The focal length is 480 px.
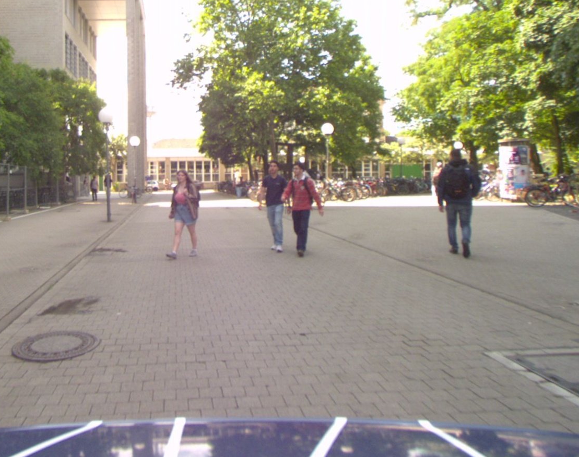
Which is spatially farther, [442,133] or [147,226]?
[442,133]

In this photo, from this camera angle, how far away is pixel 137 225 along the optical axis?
15700 millimetres

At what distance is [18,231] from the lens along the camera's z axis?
1280 cm

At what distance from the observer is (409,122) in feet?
171

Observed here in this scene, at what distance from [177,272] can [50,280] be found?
82.6 inches

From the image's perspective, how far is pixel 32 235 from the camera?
12175mm

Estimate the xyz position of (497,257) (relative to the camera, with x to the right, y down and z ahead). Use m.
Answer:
(3.31, 0.45, 9.11)

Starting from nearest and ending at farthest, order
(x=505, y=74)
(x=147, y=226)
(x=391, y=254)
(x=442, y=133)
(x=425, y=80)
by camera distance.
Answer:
(x=391, y=254), (x=147, y=226), (x=505, y=74), (x=425, y=80), (x=442, y=133)

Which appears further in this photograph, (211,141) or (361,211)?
(211,141)

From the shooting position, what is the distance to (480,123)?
87.5ft

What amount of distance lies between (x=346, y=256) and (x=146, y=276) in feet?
12.4

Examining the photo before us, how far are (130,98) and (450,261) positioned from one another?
1188 inches

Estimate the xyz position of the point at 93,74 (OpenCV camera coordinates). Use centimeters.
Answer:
(-2006, -1561, 4415)

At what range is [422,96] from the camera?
35677mm

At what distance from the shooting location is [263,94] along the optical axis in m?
31.0

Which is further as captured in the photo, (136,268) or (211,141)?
(211,141)

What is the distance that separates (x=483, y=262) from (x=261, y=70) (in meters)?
26.1

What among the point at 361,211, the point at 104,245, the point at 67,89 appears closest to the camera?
the point at 104,245

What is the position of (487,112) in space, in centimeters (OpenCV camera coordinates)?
(969, -608, 2693)

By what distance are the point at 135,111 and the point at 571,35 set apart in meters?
29.0

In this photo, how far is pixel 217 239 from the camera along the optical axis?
11937 mm

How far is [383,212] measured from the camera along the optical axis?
18094 millimetres

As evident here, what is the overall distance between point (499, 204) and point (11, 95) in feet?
67.6
